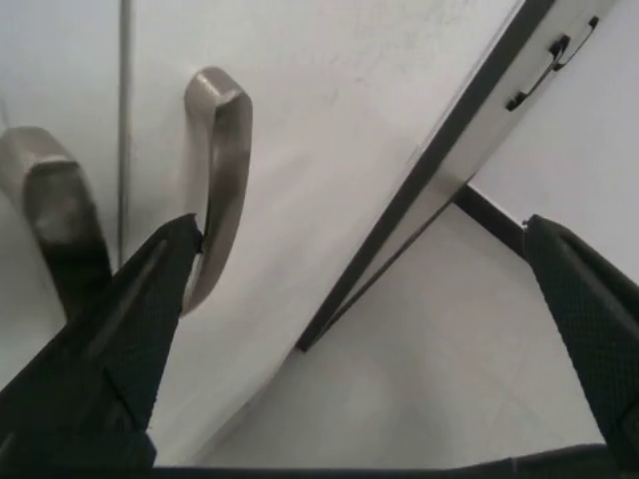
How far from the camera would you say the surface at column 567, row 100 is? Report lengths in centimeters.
~108.5 cm.
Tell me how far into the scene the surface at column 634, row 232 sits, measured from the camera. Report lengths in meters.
~1.126 m.
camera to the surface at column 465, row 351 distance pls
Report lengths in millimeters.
~1087 mm.
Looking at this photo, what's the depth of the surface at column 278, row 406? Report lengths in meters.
~0.817 m.
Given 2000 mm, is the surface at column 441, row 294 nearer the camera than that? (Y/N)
Y.
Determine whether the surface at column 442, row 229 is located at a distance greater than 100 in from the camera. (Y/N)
N.
